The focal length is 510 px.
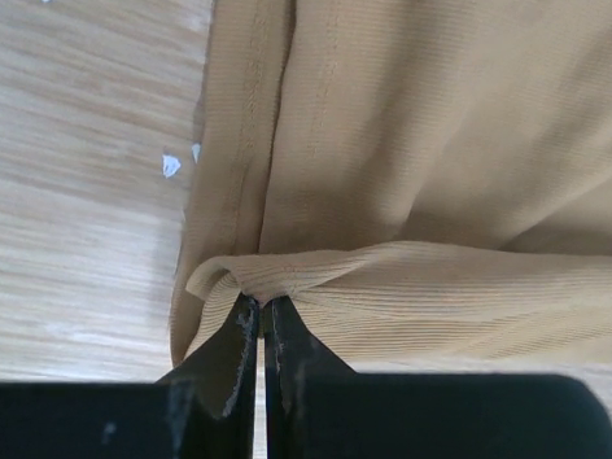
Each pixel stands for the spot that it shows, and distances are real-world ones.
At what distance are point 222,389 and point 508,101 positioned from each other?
0.533ft

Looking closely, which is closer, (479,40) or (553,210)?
(479,40)

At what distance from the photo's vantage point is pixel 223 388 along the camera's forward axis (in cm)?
7.4

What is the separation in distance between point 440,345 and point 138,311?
0.126 m

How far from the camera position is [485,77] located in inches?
7.10

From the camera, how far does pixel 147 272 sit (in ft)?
0.599

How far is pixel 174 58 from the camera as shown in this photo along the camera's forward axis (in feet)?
0.504

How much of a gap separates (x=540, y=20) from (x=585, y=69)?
0.030 meters

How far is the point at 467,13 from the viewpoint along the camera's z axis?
163mm

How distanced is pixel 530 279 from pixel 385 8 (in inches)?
4.65

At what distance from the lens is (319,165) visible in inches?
7.01

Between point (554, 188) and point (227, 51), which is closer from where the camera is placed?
point (227, 51)

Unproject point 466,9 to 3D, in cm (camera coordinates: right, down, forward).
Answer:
(5.0, -6.9, 16.2)

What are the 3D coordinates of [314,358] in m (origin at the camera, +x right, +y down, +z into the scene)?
(0.001, 0.023, 0.089)

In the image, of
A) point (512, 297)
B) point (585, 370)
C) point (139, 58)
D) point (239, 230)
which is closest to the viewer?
point (139, 58)

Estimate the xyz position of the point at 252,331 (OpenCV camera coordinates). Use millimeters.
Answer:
(-11, 21, 106)

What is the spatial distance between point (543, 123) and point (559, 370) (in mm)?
151

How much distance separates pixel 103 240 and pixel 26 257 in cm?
2.6

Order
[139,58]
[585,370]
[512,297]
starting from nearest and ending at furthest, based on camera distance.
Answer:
[139,58]
[512,297]
[585,370]

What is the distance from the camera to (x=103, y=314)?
18.4 centimetres

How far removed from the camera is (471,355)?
0.236 metres

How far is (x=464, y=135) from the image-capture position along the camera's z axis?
0.628 feet
